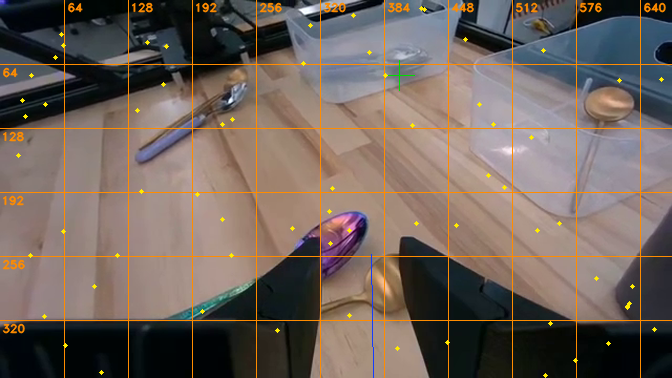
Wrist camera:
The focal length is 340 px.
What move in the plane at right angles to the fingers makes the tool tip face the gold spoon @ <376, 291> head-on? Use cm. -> 1.7 right, 8.3 down
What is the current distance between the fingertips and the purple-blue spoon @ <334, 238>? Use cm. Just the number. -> 12.9
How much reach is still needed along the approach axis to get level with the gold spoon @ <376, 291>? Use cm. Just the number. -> 8.9
